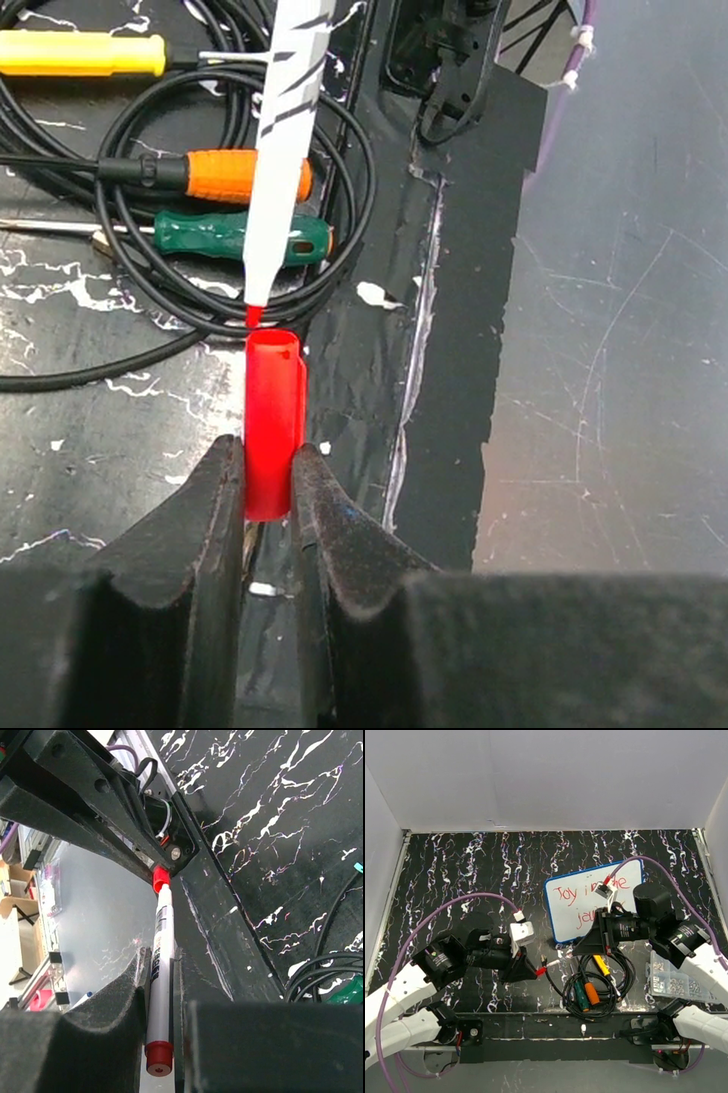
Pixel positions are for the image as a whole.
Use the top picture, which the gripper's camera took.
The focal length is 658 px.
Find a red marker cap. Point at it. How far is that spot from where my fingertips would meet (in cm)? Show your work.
Where the fingertips would meet: pixel (265, 448), depth ≈ 14.9 cm
Red marker cap: pixel (275, 411), depth ≈ 13.6 cm
Forward = object depth - fingertip depth = 13.6 - 14.9 = -1.3 cm
Right of the fingertips ≈ 0.2 cm
Down from the fingertips ≈ -0.9 cm
Total distance = sqrt(forward^2 + right^2 + down^2) = sqrt((-1.3)^2 + 0.2^2 + (-0.9)^2) = 1.6 cm
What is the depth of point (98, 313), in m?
0.32
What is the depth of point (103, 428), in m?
0.31
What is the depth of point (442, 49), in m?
0.40
